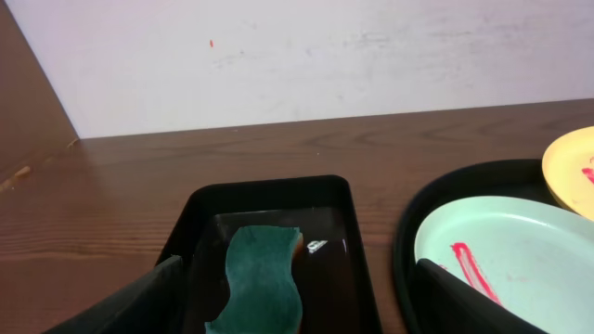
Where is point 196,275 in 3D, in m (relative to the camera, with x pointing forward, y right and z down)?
(0.307, -0.105, 0.110)

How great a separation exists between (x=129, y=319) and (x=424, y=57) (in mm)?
580

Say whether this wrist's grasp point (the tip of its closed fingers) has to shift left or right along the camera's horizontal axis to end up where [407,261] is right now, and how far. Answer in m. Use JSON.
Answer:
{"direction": "right", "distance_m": 0.104}

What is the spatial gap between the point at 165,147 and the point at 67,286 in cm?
31.4

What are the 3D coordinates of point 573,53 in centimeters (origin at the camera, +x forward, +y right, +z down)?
(52.0, 47.7, -19.8)

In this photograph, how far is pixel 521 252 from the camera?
27.9 cm

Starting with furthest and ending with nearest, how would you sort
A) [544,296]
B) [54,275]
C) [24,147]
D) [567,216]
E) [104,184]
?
[24,147]
[104,184]
[54,275]
[567,216]
[544,296]

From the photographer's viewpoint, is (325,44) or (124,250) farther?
(325,44)

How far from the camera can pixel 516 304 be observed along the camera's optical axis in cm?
23.9

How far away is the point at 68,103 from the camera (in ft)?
2.030

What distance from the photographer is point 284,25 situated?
0.512 meters

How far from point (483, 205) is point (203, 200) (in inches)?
12.46

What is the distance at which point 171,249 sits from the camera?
298mm

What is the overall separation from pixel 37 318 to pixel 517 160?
542 mm

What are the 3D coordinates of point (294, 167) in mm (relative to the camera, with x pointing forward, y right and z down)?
(464, -7, 0)

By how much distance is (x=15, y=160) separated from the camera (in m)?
0.539

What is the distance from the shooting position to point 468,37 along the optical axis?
0.511 meters

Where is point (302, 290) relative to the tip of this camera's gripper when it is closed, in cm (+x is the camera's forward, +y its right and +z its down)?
(18.2, 0.4, 8.0)

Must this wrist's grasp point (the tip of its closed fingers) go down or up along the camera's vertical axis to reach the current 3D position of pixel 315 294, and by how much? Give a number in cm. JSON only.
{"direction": "down", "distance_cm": 8.2}

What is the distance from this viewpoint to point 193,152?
547 mm

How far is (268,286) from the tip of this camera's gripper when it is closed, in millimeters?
171

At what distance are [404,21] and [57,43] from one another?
62.9 cm

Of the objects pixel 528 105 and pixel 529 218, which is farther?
pixel 528 105

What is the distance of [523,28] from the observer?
1.642 ft

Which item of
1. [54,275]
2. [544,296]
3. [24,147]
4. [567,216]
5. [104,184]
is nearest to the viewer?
[544,296]

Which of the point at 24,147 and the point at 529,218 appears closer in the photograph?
the point at 529,218

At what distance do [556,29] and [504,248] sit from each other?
0.444m
